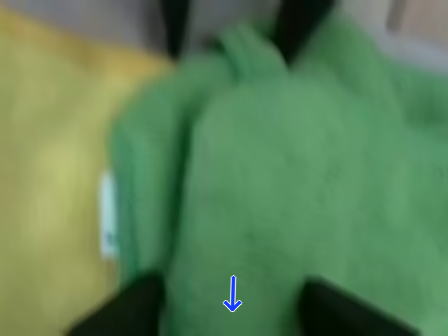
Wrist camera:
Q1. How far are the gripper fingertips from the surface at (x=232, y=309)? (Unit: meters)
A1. 0.013 m

